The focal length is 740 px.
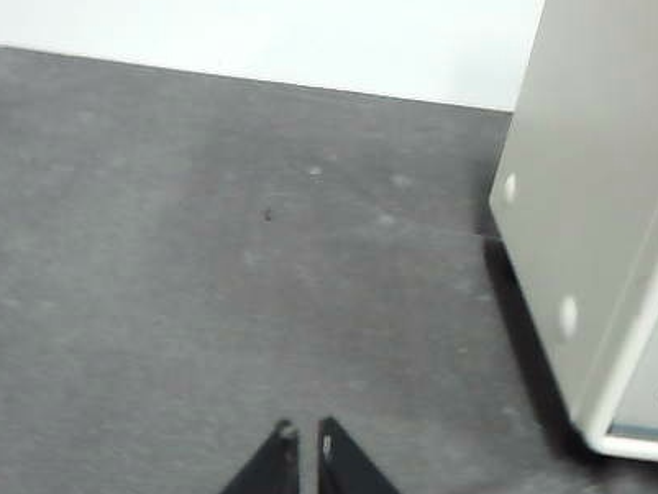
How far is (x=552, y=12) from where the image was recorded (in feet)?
1.233

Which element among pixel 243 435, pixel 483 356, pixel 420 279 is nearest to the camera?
pixel 243 435

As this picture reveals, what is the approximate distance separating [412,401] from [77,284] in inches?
6.74

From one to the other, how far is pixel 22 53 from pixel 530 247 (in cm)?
50.5

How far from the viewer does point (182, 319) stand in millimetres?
351

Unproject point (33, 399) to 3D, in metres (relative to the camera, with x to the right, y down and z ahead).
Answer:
(-0.116, 0.060, 0.290)

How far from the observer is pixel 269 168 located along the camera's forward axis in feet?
1.707

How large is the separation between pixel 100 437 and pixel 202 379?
0.167ft

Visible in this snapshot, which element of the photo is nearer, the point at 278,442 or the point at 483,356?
the point at 278,442

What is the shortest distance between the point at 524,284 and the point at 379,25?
0.369 meters

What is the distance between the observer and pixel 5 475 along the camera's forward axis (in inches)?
10.12

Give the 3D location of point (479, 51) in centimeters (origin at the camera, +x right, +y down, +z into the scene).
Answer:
(13.4, -17.3, 67.1)

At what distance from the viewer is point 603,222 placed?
0.933 ft

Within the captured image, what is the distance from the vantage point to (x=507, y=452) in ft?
1.001

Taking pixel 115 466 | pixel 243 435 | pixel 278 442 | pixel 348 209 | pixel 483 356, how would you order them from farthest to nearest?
1. pixel 348 209
2. pixel 483 356
3. pixel 243 435
4. pixel 115 466
5. pixel 278 442

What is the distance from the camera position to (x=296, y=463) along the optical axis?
108mm

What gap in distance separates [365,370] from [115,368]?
0.110 meters

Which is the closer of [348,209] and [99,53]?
[348,209]

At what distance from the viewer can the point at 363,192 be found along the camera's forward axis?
506 millimetres

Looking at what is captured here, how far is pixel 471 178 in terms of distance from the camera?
55.2 cm

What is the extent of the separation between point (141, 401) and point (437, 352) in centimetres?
14.1

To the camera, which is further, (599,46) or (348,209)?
(348,209)

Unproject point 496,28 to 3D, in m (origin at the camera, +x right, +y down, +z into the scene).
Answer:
(0.146, -0.190, 0.660)
